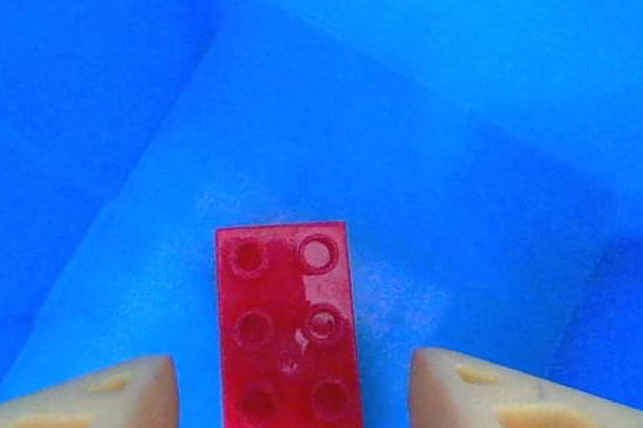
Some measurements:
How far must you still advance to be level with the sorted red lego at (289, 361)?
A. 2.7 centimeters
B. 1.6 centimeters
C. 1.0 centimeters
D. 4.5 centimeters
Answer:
A. 2.7 centimeters
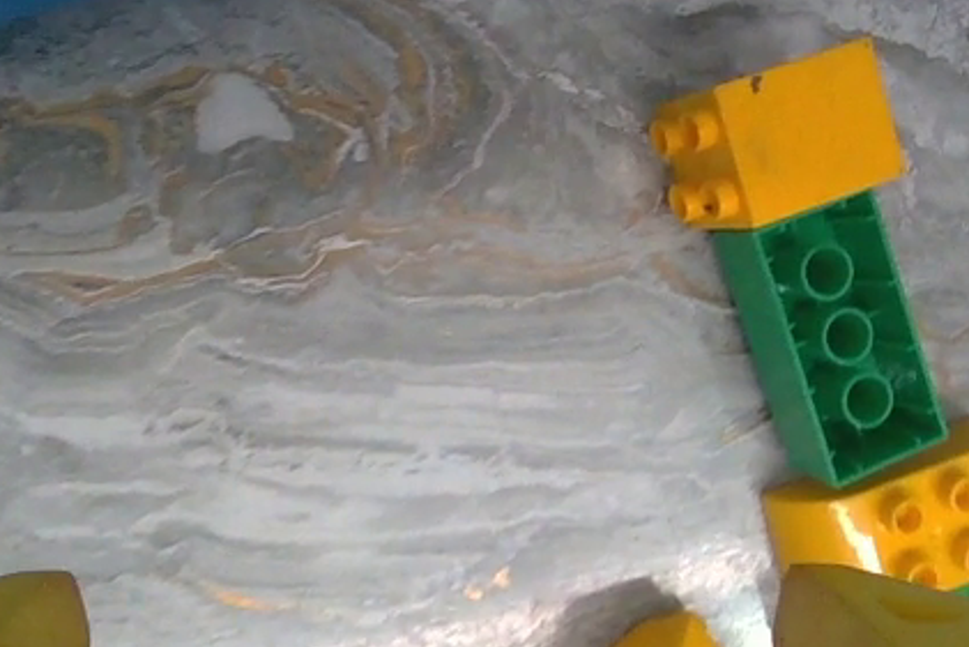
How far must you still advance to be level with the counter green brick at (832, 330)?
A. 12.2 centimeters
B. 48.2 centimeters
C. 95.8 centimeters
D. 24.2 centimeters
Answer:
A. 12.2 centimeters
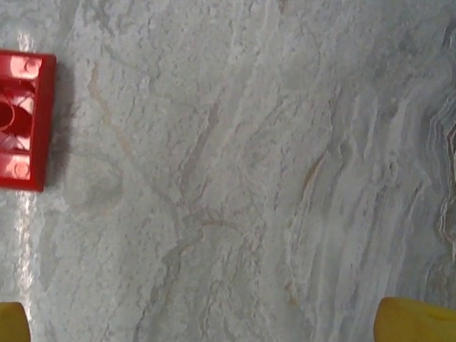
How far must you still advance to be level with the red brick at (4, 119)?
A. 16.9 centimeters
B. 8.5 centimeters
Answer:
B. 8.5 centimeters
